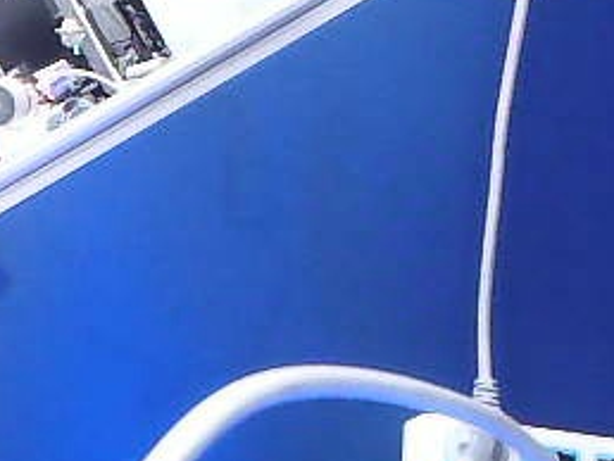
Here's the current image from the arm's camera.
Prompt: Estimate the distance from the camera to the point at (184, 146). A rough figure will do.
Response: Maybe 59 centimetres.

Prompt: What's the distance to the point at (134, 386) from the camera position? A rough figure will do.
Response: I'd say 61 centimetres.

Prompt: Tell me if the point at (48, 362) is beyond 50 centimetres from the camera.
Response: Yep

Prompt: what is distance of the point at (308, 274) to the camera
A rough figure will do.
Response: That's 62 centimetres.

